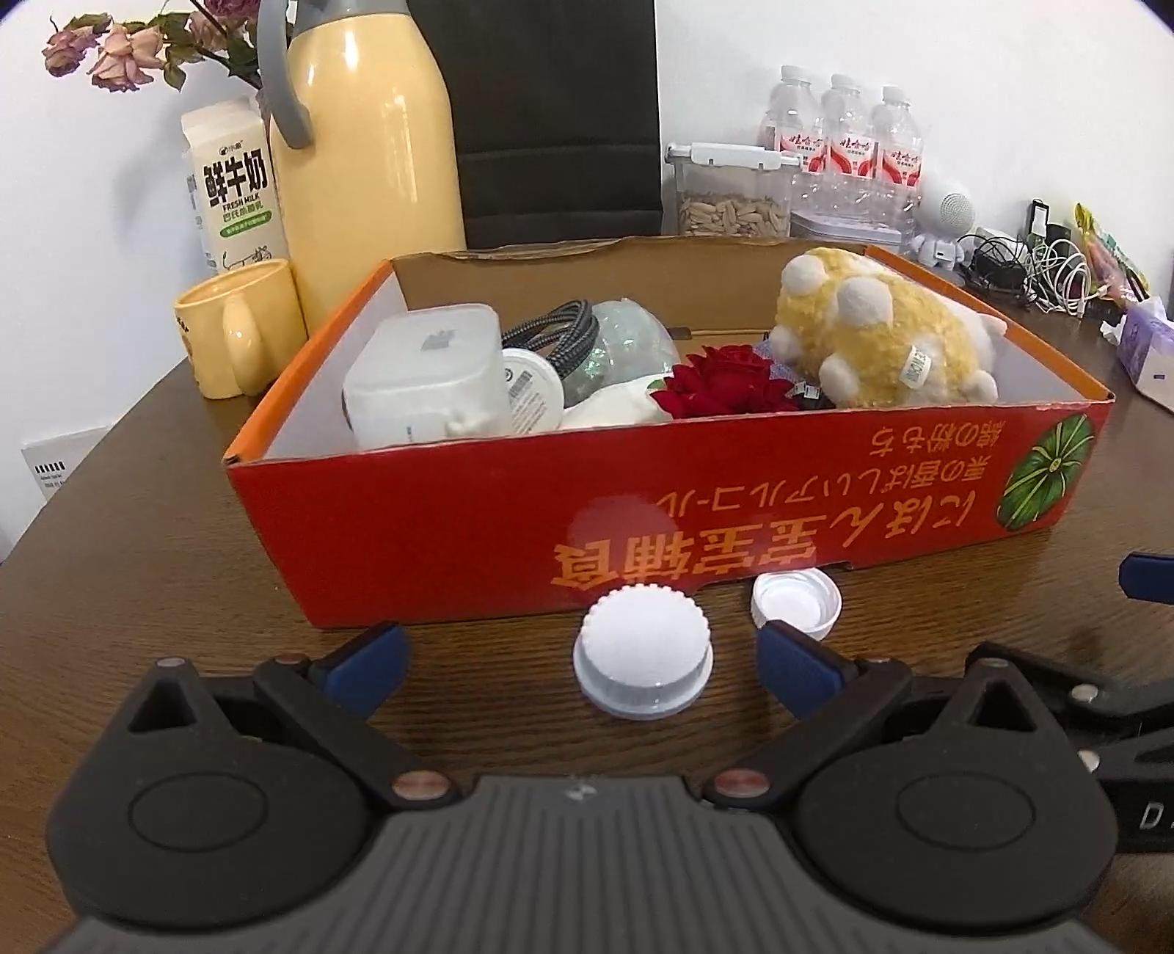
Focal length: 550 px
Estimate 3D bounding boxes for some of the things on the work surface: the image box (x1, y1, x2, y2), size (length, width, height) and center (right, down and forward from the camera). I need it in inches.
white plastic bottle cap: [573, 584, 712, 720]; [1.5, 1.4, 0.7]; [0.6, 2.1, 6.0] in

